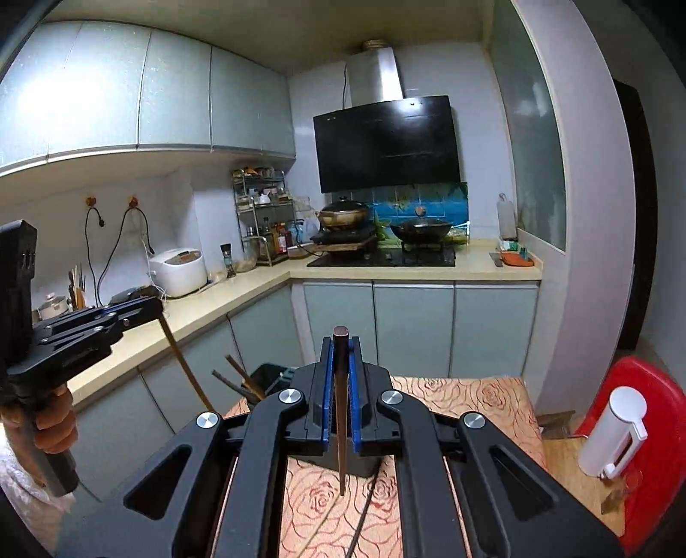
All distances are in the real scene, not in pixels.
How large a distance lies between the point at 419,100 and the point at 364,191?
0.678 m

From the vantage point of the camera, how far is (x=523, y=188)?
1058 millimetres

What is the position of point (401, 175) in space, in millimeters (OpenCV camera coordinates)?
(343, -594, 1375)

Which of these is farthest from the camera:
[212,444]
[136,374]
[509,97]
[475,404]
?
[509,97]

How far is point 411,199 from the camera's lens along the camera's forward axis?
1501mm

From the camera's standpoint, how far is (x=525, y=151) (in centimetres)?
90.5

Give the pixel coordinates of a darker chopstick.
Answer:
(341,412)

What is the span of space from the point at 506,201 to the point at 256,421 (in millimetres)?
1543

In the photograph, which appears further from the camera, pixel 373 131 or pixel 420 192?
pixel 420 192

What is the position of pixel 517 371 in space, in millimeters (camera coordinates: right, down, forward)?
(848, 429, 1007)

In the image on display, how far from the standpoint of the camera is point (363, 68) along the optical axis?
124.8 cm

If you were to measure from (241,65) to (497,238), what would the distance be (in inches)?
73.59

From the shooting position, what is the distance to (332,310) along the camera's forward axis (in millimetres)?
1302

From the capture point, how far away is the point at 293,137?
5.399 feet

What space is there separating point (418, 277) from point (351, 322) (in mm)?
402

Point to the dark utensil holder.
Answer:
[274,377]

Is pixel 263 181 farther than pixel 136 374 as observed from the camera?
Yes

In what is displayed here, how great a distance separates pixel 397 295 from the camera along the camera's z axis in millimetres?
1140

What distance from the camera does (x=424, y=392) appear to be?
0.525 metres

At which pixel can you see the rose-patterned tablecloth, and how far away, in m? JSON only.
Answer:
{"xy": [467, 394], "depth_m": 0.490}
